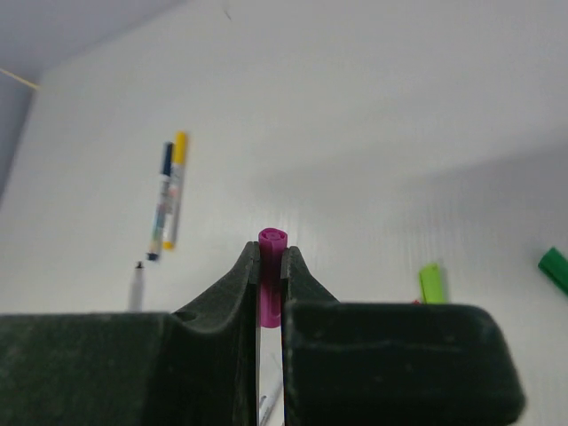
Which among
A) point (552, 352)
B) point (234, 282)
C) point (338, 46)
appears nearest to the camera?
point (234, 282)

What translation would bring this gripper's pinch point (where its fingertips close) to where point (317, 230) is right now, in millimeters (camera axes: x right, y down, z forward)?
(26, 0, 150)

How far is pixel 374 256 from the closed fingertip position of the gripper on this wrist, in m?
0.139

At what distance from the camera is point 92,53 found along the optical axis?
1.977ft

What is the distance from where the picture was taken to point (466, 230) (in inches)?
9.61

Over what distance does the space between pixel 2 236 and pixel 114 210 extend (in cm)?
28.9

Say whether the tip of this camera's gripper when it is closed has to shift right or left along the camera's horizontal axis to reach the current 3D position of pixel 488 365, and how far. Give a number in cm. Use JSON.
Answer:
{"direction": "right", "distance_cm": 2.1}

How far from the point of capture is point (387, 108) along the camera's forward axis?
0.301 meters

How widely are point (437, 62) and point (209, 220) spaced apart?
25.8cm

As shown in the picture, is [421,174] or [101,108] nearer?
[421,174]

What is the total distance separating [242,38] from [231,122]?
11.6cm

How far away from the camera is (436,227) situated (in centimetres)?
25.4

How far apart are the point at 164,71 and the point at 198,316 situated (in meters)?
0.486

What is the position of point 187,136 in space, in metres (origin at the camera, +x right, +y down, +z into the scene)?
(-0.123, -0.089, 0.417)

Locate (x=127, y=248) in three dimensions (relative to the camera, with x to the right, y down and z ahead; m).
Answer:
(-0.194, 0.046, 0.413)

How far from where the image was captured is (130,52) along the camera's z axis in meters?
0.539

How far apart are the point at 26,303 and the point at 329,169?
47.3 cm

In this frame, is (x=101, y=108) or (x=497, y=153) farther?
(x=101, y=108)

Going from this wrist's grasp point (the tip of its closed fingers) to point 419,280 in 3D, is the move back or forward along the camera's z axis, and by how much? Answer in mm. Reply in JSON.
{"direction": "forward", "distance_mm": 100}

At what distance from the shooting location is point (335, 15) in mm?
360

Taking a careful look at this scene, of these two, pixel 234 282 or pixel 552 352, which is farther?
pixel 552 352

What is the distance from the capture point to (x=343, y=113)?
321 millimetres

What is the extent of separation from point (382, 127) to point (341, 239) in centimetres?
10.2

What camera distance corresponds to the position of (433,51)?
0.968ft

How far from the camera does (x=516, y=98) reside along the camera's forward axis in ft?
0.829

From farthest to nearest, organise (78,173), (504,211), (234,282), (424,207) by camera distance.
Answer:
(78,173) → (424,207) → (504,211) → (234,282)

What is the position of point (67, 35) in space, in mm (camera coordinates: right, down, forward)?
(-376, -293, 580)
